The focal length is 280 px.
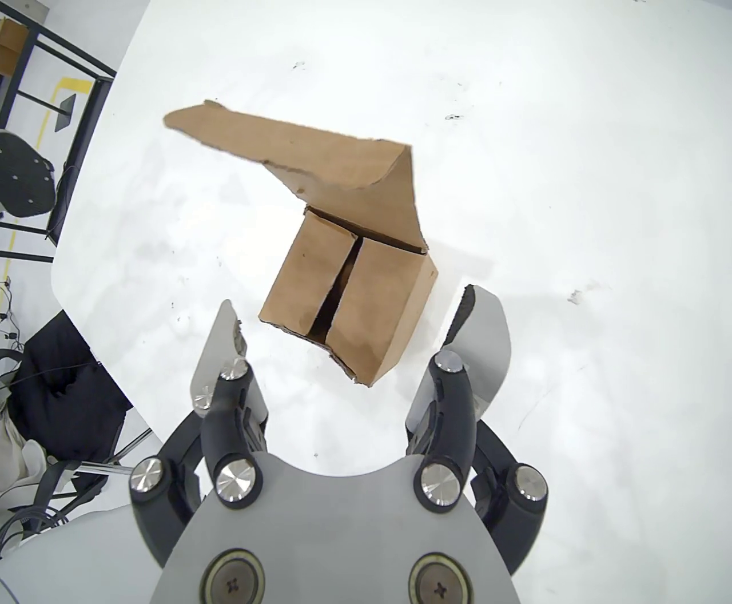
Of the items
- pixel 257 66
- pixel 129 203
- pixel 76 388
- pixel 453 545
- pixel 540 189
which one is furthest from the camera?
pixel 76 388

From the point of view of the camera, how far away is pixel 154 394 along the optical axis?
347 mm

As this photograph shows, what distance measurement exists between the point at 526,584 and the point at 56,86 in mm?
3557

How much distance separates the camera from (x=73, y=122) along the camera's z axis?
173.7 cm

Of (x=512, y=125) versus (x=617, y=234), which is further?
(x=512, y=125)

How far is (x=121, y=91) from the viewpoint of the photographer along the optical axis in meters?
0.410

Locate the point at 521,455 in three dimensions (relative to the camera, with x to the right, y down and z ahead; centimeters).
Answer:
(12.3, 11.1, 18.2)

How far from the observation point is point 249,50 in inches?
11.89

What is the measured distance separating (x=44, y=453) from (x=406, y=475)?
36.83 inches

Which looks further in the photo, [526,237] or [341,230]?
[526,237]

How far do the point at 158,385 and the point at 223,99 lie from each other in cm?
36.1

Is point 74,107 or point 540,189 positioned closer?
point 540,189

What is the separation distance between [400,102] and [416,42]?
0.056 meters

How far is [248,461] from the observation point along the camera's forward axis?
0.199 feet

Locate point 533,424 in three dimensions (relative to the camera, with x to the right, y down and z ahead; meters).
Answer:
(0.130, 0.088, 0.180)

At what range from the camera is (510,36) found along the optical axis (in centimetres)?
19.1

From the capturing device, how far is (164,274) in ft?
1.136

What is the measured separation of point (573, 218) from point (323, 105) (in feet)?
0.777

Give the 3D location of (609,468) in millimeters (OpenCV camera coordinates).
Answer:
(173, 112, 160)

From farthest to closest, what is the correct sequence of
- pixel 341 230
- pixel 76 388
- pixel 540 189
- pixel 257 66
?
1. pixel 76 388
2. pixel 257 66
3. pixel 540 189
4. pixel 341 230

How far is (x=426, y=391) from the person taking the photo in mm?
88

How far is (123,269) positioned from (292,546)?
46.3 centimetres

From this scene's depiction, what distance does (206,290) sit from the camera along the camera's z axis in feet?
1.031
